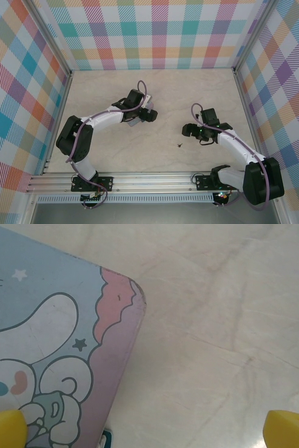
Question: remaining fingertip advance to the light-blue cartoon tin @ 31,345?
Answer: 1.8 cm

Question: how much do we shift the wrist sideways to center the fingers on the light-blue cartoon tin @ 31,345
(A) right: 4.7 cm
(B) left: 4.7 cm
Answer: B

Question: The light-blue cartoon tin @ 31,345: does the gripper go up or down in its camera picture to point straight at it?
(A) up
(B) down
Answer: A

